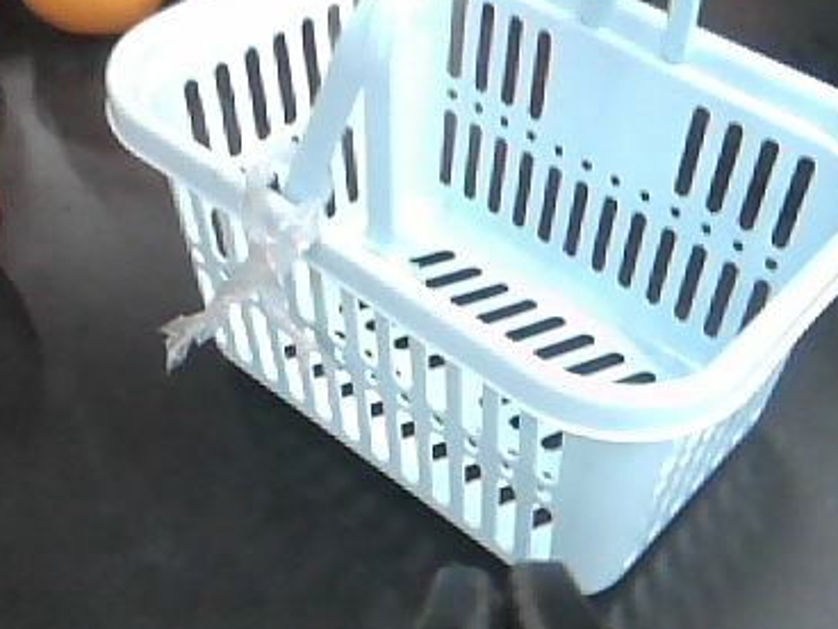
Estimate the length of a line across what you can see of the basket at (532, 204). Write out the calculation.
Actual size ≈ 24.4 cm
Opposite edges: (258, 378), (764, 57)
Size in the image = √((764 - 258)² + (378 - 57)²) = 599 px
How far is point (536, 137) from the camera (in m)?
0.522
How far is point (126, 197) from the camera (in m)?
0.590
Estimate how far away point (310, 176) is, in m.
0.346
